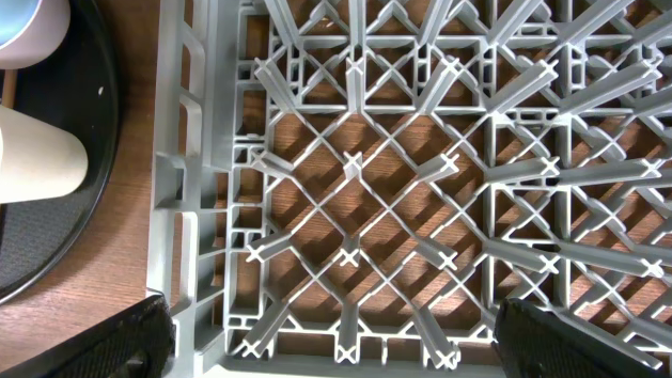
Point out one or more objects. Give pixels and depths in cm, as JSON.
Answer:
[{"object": "dishwasher rack", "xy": [200, 211], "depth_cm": 22.8}]

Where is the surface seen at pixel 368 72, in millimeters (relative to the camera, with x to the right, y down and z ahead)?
(26, -94, 280)

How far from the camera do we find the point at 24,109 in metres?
0.306

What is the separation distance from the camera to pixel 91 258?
30.0 centimetres

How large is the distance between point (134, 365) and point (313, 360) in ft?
0.713

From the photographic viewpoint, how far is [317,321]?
0.925 feet

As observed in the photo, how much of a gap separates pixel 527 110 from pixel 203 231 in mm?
256

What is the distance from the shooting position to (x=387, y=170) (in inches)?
11.18

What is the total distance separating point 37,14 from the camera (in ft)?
0.851

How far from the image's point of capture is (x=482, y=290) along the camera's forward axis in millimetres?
264

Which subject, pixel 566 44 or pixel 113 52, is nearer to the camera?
pixel 566 44

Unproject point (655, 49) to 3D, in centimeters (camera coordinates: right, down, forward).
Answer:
(24.0, -10.5, 26.0)

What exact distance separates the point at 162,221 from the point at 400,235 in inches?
6.86

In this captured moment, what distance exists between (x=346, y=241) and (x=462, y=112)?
5.26 inches

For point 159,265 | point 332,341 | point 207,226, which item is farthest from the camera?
point 332,341

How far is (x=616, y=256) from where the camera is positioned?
0.650ft

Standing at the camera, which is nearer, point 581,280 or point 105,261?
point 581,280

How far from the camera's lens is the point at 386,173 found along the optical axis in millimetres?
284
